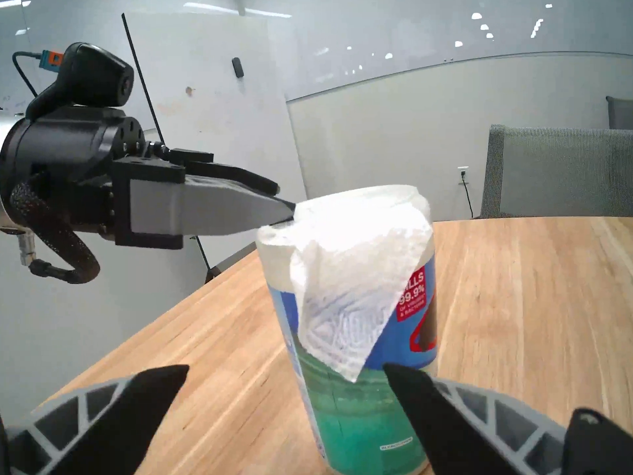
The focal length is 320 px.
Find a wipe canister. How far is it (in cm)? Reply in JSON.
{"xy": [346, 298], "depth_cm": 14.6}
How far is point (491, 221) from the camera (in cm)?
64.9
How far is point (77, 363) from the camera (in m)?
1.58
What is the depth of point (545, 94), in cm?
160.1
